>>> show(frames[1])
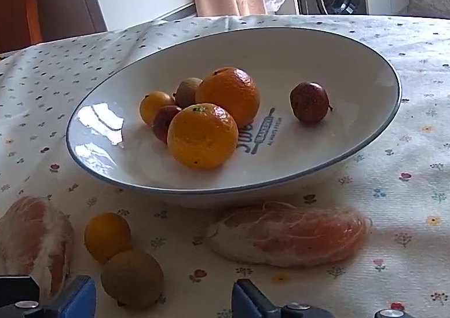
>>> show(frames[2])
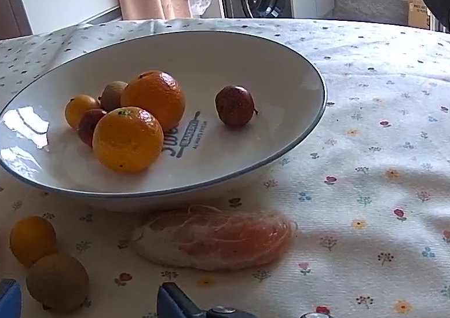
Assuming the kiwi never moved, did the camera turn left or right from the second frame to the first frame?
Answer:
left
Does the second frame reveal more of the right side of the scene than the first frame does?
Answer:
yes
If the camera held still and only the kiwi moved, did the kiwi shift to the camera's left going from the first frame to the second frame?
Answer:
yes
